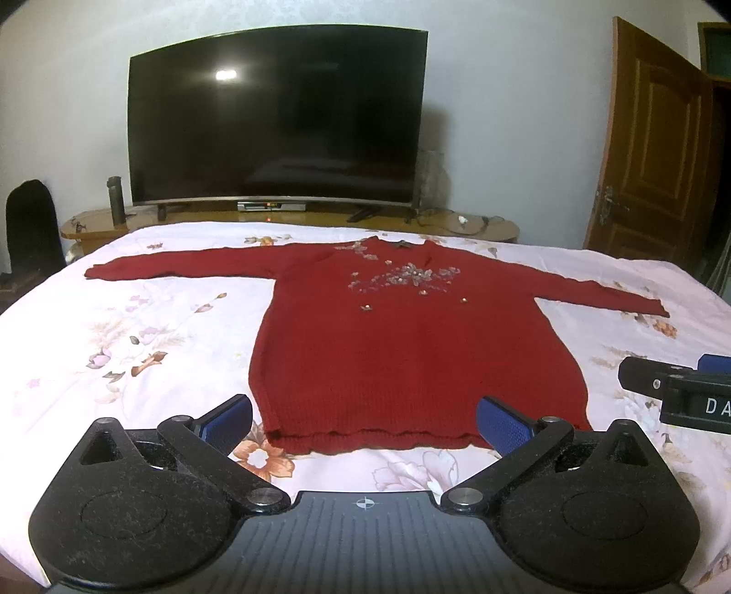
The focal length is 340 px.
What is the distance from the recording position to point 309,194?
1.203m

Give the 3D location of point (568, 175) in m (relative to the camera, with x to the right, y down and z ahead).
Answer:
(0.995, -0.715, 1.368)

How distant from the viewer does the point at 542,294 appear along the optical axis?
1.932 ft

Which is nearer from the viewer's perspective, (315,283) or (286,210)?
(315,283)

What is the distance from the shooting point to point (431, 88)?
1203 millimetres

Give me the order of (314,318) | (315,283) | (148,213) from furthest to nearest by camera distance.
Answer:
(148,213)
(315,283)
(314,318)

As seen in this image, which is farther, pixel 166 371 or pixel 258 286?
pixel 258 286

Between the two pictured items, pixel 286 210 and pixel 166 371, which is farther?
pixel 286 210

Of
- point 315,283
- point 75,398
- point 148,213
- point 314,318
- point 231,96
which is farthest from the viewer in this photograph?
point 148,213

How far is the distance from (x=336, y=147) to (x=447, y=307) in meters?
0.873

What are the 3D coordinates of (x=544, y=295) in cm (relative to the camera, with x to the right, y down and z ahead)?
(33.5, -4.7, 58.5)

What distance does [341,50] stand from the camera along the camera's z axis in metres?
0.915

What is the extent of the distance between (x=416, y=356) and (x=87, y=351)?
0.438m

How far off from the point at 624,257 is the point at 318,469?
1.864 m

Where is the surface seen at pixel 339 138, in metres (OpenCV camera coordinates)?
(-0.097, -0.648, 1.096)

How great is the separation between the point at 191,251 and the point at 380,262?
37.9 centimetres

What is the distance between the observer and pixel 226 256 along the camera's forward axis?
1.994 ft

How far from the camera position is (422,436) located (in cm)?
30.7

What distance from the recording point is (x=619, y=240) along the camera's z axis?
1.375 meters

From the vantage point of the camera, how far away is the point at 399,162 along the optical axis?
1.145 meters

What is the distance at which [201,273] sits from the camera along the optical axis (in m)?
0.543

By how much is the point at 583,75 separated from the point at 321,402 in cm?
183.2

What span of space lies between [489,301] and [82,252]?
166.9cm
